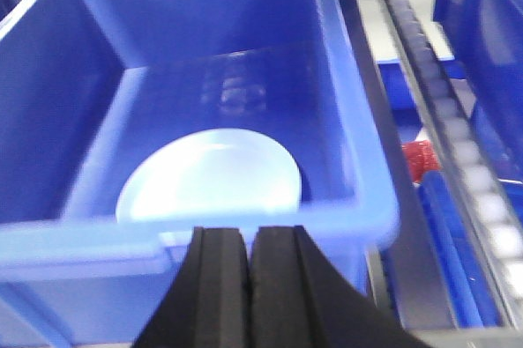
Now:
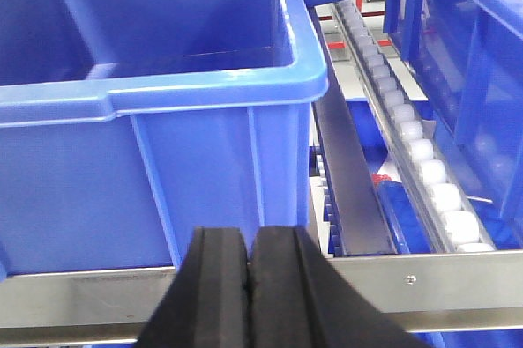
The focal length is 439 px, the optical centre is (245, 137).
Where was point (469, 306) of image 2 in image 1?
out of view
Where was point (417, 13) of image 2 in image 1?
[474, 14]
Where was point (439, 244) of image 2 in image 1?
[499, 295]
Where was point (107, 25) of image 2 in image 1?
[134, 30]
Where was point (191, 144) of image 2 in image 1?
hidden
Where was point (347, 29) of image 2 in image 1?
[389, 9]
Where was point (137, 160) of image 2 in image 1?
hidden
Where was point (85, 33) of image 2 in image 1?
[112, 39]
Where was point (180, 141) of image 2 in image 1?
hidden
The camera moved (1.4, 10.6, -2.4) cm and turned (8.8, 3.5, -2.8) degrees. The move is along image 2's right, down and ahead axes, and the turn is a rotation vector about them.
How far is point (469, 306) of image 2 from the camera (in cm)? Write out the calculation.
In image 1: out of view, so can't triangulate
Estimated depth ≈ 33.6 cm
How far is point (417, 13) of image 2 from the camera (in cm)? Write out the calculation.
In image 1: (474, 14)
Lens distortion: small
With the camera's turn undone = (474, 14) rotated by (-8.8, -3.5, 2.8) degrees = (439, 97)
Parallax in y = 97 - 13 = 84 px
Pixels from centre = 97 - 137 = -40 px
Depth = (focal length · move down - pixels from centre · move ahead) / parallax = (439 · 10.6 - (-40) · (-2.4)) / 84 = (4653.4 - 96) / 84 = 4557.4 / 84 = 54.3 cm
